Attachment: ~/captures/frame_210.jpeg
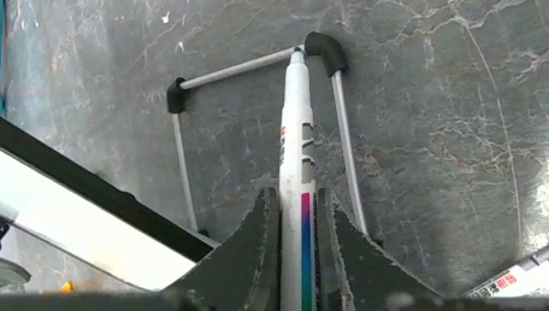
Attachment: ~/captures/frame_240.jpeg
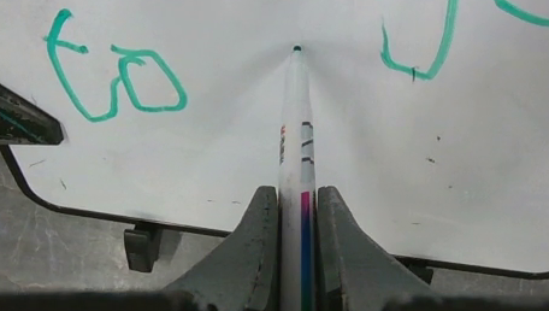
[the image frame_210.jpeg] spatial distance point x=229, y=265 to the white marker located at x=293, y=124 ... 74 millimetres
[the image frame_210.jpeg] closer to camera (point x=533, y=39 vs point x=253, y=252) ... Point x=253, y=252
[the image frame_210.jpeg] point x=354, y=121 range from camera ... 238 millimetres
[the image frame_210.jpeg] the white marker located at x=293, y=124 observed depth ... 157 millimetres
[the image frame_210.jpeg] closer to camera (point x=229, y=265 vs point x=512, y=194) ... Point x=229, y=265
